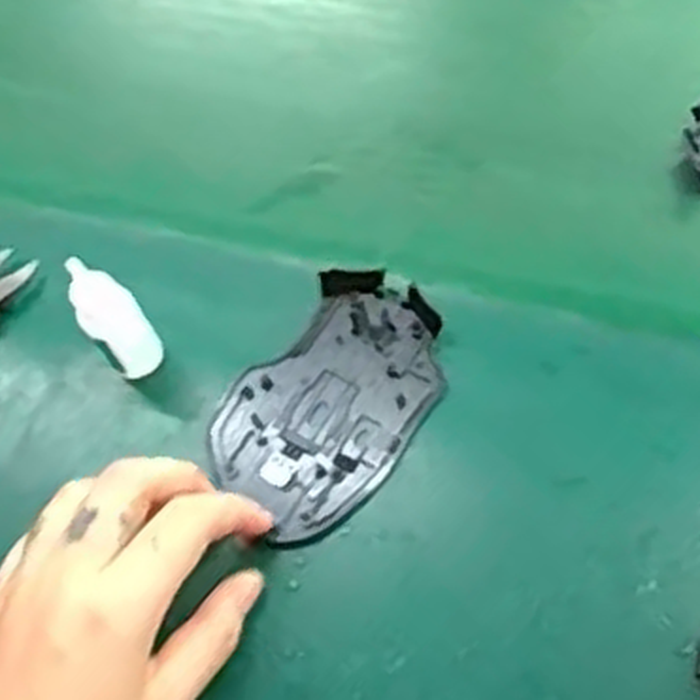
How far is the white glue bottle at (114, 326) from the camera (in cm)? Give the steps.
Endpoints: (64, 262), (159, 367)
True span ≈ 5.7 cm
Span in the image = √((159 - 64)² + (367 - 262)²) = 142 px
Focal length ≈ 1120 px
Depth = focal length × true span / span in the image = 1120 × 5.7 / 142 = 45.0 cm
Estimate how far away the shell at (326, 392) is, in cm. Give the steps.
Endpoints: (440, 316), (265, 539)
True span ≈ 11.6 cm
Span in the image = √((440 - 265)² + (539 - 316)²) = 283 px
Depth = focal length × true span / span in the image = 1120 × 11.6 / 283 = 45.9 cm
